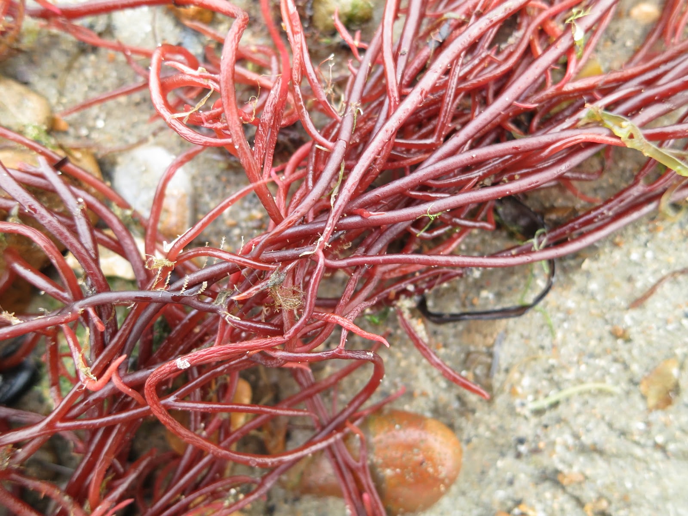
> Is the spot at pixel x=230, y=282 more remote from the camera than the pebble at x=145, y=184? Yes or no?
No.
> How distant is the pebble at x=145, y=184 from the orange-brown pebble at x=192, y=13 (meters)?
Around 0.030m.
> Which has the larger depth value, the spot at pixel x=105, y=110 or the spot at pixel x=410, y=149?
The spot at pixel x=105, y=110.
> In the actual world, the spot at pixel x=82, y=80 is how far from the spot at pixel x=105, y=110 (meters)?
Around 0.006m.
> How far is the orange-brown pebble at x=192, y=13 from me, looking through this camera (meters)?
Around 0.093m.
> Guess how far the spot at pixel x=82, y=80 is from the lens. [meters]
Around 0.096m.
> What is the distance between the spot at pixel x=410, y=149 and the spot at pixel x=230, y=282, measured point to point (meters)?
Around 0.031m.
